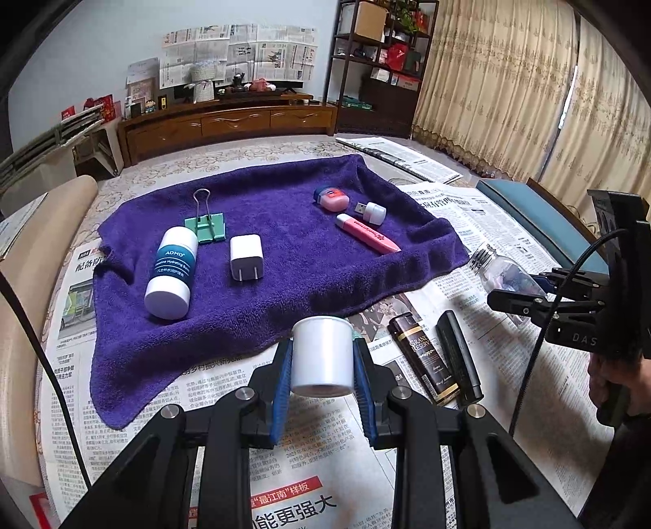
Camera-to-purple towel at (285,267) range? [centimetres] Return JSON.
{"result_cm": 21.9}
Camera-to-USB stick at (372,212) range? [centimetres] Return JSON.
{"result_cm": 27.0}
Camera-to-pink highlighter at (365,234) range? [centimetres] Return JSON.
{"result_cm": 24.9}
Camera-to-teal seat at (528,208) range? [centimetres] Return JSON.
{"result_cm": 67.6}
Camera-to-white plastic cup at (322,355) range? [centimetres] Return JSON.
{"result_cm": 9.7}
Camera-to-white charger plug at (245,258) range? [centimetres] Return JSON.
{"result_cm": 18.7}
Depth check: which is nearer the camera, the pink round case at (332,198) or the black tube at (459,355)? Return JSON.
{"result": "black tube"}
